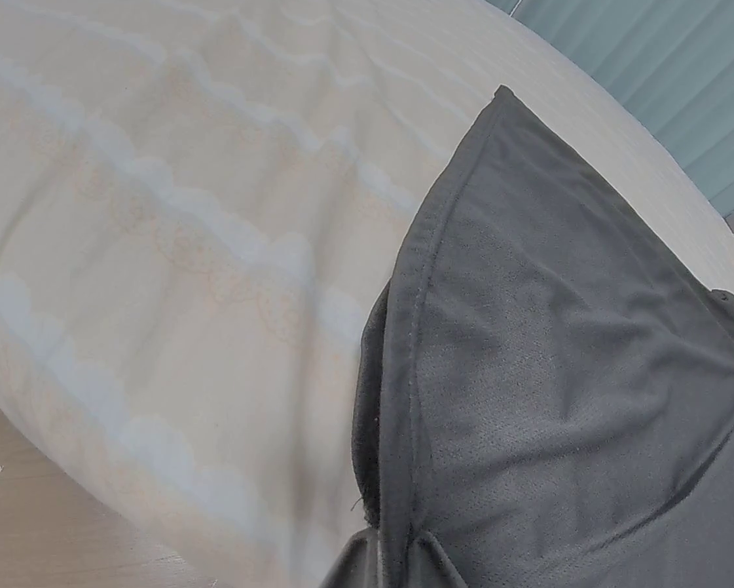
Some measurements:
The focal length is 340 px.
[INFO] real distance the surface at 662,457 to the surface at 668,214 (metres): 0.49
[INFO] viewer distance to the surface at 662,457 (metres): 0.14
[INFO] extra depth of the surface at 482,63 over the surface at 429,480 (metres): 0.30
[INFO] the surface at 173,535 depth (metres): 0.09
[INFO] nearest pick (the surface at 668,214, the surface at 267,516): surface at 267,516
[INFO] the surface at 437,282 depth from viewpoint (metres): 0.14
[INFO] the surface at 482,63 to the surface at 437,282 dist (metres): 0.41
